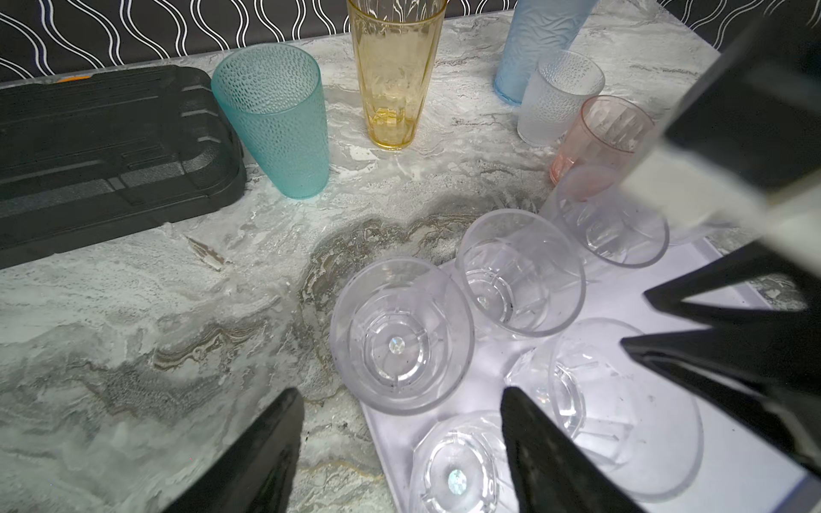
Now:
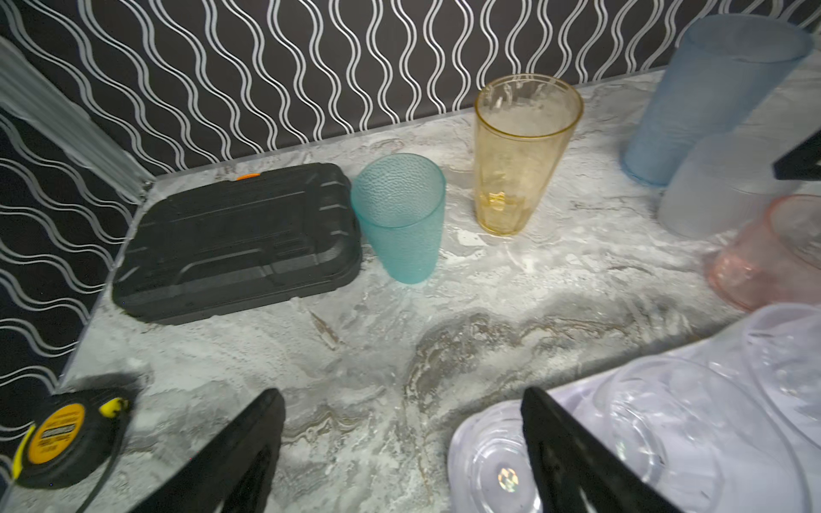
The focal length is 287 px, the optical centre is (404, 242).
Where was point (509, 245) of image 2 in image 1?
[399, 157]
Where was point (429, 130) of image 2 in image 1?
[316, 48]
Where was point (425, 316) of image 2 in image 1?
[319, 227]
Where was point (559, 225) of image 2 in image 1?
[442, 139]
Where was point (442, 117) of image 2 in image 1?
[331, 37]
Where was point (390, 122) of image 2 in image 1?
[274, 39]
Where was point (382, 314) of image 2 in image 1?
[273, 230]
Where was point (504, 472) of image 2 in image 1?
[394, 340]
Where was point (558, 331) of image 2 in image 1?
[440, 226]
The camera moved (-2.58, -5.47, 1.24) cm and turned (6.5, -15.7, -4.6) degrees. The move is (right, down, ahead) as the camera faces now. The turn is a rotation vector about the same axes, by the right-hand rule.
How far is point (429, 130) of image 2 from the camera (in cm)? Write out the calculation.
In image 1: (316, 48)
Lens distortion: small, but non-square pixels can throw off triangulation
Depth by eye ≈ 45.2 cm
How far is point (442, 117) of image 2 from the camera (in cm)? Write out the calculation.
In image 1: (331, 37)
Lens distortion: small, but non-square pixels can throw off triangulation
Depth by eye ≈ 48.4 cm
